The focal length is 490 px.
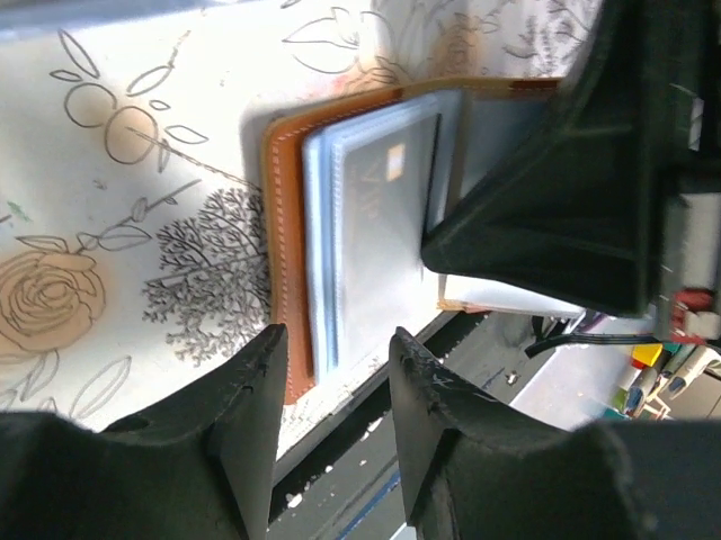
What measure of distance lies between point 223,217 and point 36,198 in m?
0.045

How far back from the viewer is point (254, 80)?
0.395 feet

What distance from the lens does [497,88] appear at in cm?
16.9

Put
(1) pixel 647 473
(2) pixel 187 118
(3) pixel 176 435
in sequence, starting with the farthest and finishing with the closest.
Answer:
(2) pixel 187 118 > (3) pixel 176 435 > (1) pixel 647 473

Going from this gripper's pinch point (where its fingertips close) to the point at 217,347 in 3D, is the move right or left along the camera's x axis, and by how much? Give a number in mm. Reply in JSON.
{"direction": "left", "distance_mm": 36}

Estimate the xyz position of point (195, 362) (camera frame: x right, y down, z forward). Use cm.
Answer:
(-5.0, 2.8, 14.3)

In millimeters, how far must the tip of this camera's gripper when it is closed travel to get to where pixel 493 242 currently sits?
65

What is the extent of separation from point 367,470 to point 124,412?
0.154 meters

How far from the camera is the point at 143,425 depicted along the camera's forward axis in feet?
0.231

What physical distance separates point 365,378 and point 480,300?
0.061 meters

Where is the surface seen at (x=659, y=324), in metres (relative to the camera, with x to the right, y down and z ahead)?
(0.083, 0.015, 0.137)

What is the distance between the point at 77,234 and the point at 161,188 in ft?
0.071

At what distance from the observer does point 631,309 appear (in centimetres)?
14.7

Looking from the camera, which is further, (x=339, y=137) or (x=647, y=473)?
(x=339, y=137)

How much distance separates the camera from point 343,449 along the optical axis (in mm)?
229

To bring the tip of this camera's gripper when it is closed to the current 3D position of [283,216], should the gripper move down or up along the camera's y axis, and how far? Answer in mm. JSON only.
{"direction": "up", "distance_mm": 35}

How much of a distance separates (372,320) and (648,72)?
0.116 m

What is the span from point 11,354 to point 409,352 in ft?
0.299

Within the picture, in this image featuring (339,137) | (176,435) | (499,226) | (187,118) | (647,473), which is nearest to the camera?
(647,473)

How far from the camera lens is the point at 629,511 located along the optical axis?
31mm

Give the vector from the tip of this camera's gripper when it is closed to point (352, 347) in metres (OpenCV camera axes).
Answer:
(0.004, 0.009, 0.033)

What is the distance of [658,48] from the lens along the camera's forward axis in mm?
102

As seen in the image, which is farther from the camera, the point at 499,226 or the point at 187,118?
the point at 499,226

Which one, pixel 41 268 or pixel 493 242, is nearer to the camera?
pixel 41 268

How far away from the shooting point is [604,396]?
0.647 m

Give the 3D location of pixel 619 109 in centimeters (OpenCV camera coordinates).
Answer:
(6.3, -3.9, 12.0)

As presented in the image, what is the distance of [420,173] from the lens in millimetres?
170
